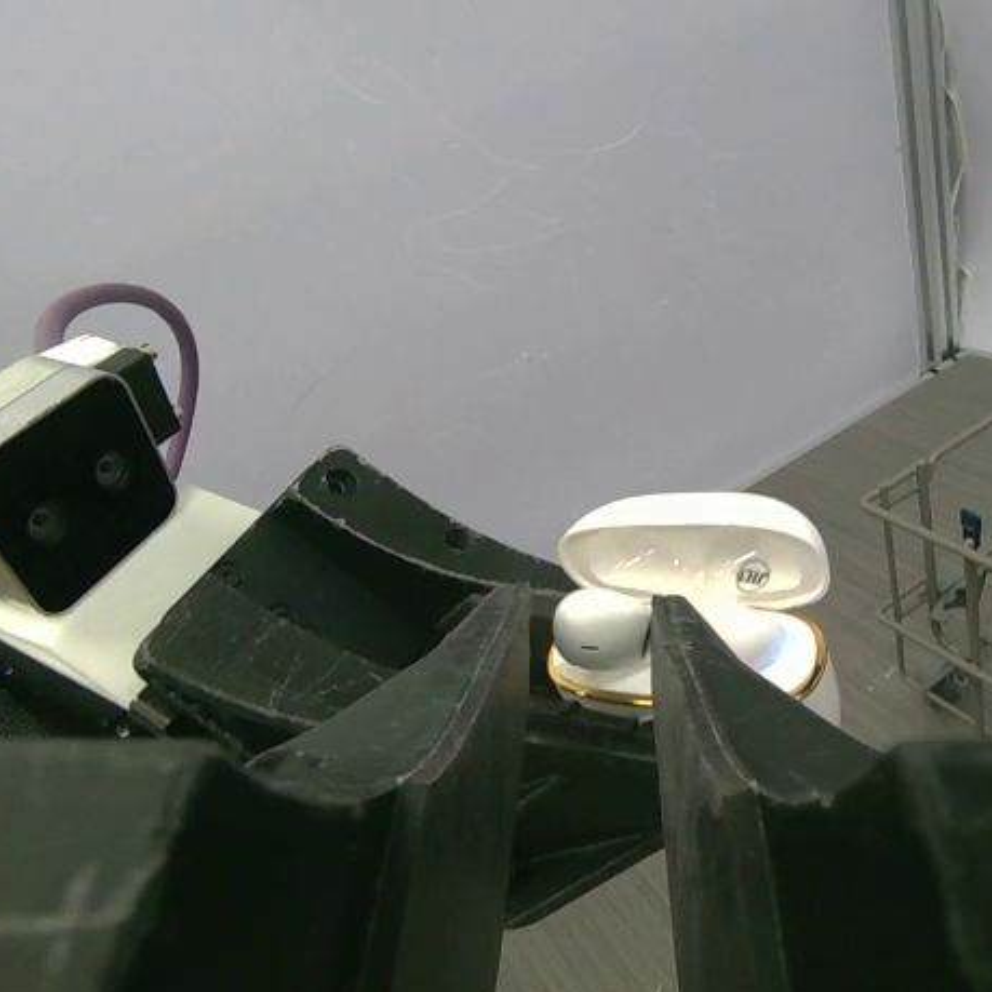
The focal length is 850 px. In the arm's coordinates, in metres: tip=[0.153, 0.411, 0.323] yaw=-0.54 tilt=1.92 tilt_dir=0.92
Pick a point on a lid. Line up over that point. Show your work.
Lid: pixel (744, 550)
Going straight down, the gripper lands at: (609, 680)
Error right in the image ≈ 0.031 m
Error up in the image ≈ 0.005 m
Image right, in the arm's axes = (cos(yaw), sin(yaw)) = (cos(-0.54), sin(-0.54)) = (0.858, -0.514)
Image up, in the arm's axes = (-sin(yaw), cos(yaw)) = (0.514, 0.858)
Move = error right · image right + error up · image up = 0.031 · (0.858, -0.514) + 0.005 · (0.514, 0.858) = (0.029, -0.012) m
Goal = tip + move = (0.153, 0.411) + (0.029, -0.012) = (0.182, 0.399) m
Distance to move = √(0.029² + (-0.012)²) = 0.031 m
Lined up already (within 0.02 m)? 0.031 ≥ 0.02, so no
